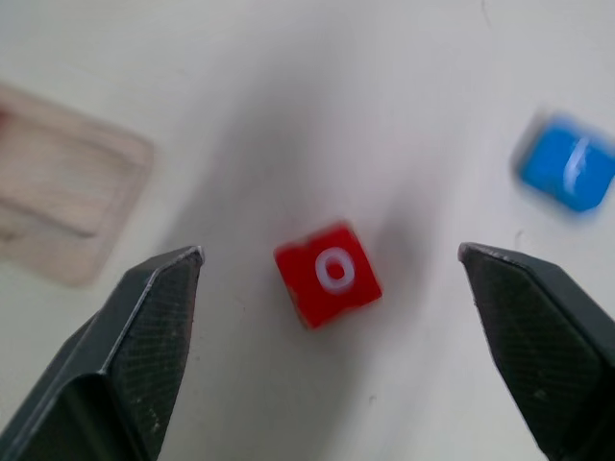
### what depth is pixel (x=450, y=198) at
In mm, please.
It's roughly 151 millimeters from the lens.

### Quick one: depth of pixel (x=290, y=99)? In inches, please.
That's 6.3 inches.

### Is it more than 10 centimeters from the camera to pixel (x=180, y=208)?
Yes.

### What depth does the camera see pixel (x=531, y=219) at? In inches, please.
Maybe 5.9 inches.

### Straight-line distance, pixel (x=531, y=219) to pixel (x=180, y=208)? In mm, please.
139 millimeters

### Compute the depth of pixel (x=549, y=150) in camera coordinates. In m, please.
Close to 0.150 meters.

